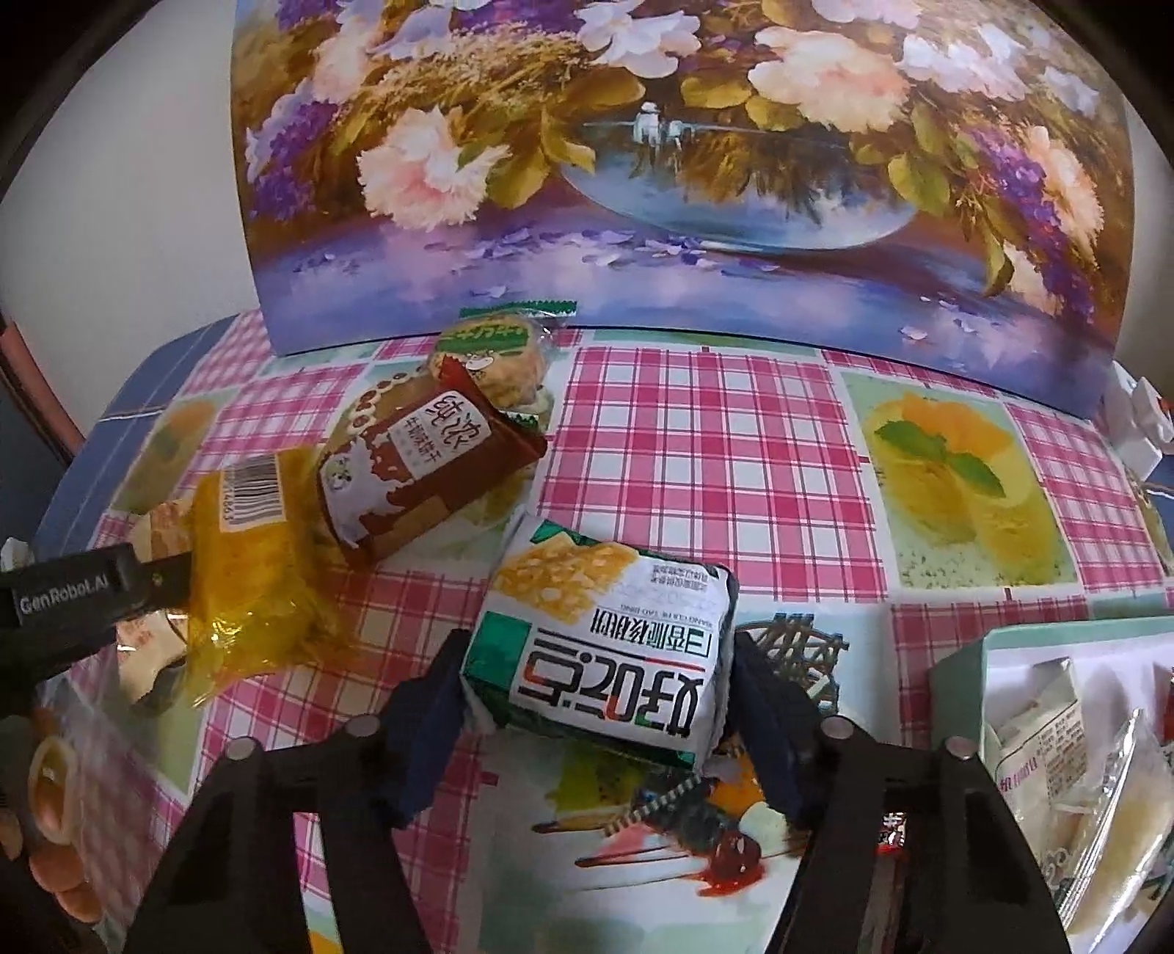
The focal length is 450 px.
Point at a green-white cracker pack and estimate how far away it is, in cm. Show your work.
Position in the image: (610, 645)
Edge pixels: (480, 611), (729, 677)
Span in the image = √((729 - 480)² + (677 - 611)²) = 258 px
Physical span ≈ 6.3 cm
Distance = focal length · physical span / span in the image = 450 · 6.3 / 258 = 11.0 cm
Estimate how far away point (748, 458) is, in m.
0.164
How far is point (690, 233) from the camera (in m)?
0.177
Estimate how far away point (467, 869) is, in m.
0.094
